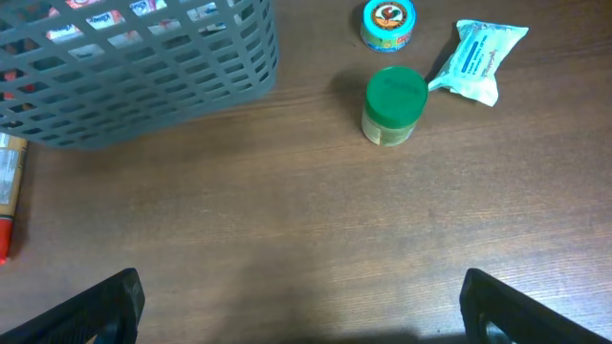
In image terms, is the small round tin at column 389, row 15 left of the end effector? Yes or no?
no

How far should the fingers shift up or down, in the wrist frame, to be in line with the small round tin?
Should be 3.5 in up.

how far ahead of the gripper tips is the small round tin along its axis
Approx. 16.1 in.

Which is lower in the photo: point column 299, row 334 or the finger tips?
In the photo, point column 299, row 334 appears lower than the finger tips.

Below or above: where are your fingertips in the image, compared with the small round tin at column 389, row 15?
In the image, the fingertips are below the small round tin at column 389, row 15.

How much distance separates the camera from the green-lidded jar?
It's 13.3 in away.

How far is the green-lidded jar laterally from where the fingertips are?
From here, 3.9 in to the right.

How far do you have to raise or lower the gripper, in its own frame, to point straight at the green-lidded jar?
It's 0.3 in up.

